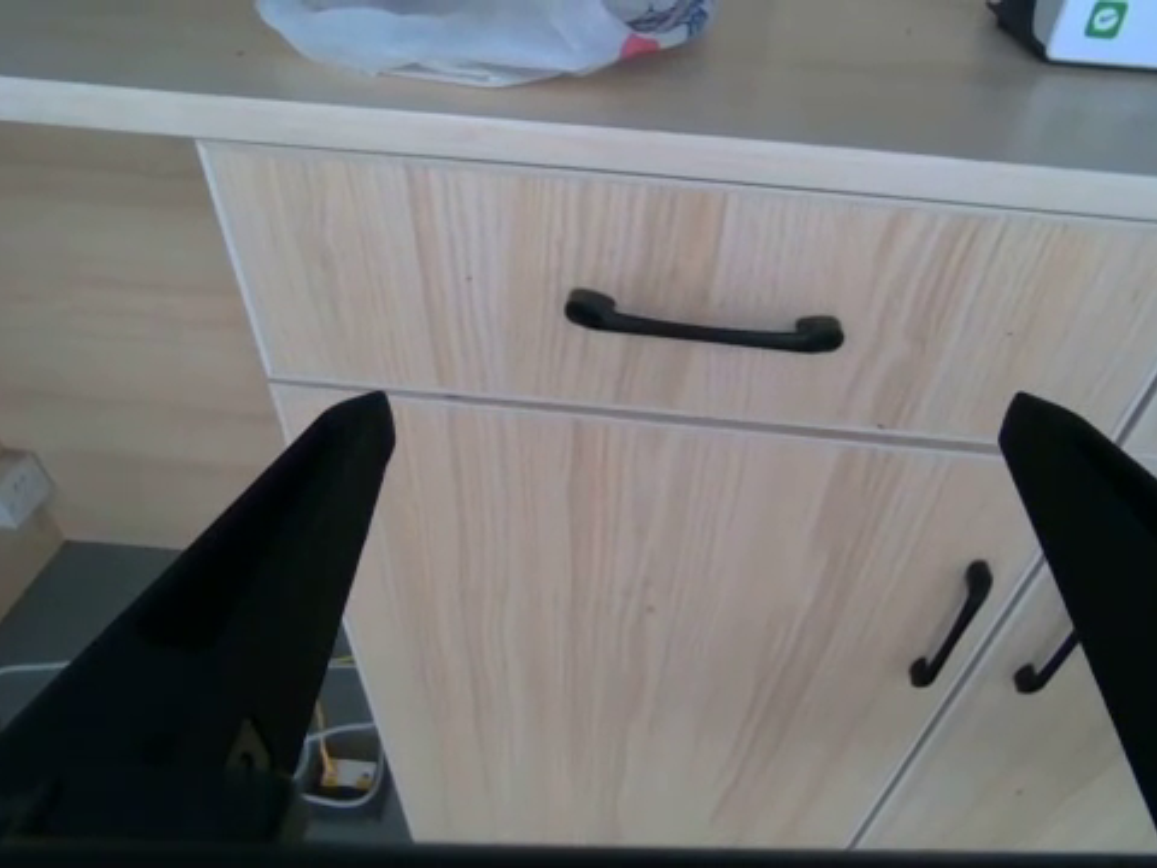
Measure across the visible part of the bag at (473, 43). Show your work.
Real size: about 16.7 cm
Endpoints: (292, 43), (678, 43)
Size in the image = 678 - 292 = 386 px
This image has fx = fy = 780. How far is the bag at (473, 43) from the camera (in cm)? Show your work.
Distance = focal length * real size / size in the image = 780 * 16.7 / 386 = 33.7 cm
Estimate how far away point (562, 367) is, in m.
0.40
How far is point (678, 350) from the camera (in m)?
0.39
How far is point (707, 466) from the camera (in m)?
0.44
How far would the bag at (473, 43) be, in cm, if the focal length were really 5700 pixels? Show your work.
Distance = focal length * real size / size in the image = 5700 * 16.7 / 386 = 246.6 cm
